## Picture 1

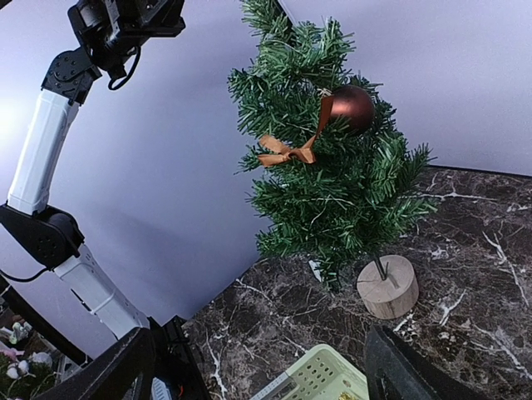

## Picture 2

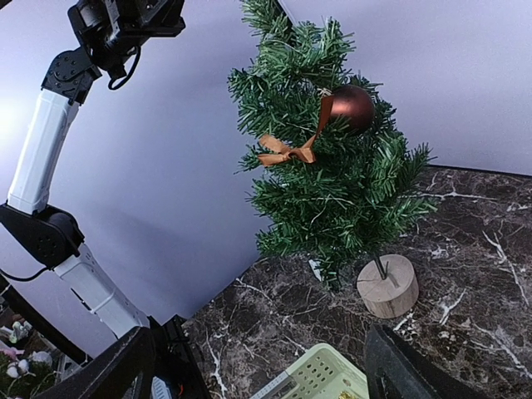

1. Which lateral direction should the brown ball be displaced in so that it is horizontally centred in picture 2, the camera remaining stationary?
Left.
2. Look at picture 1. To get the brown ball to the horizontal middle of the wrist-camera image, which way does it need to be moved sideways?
Left.
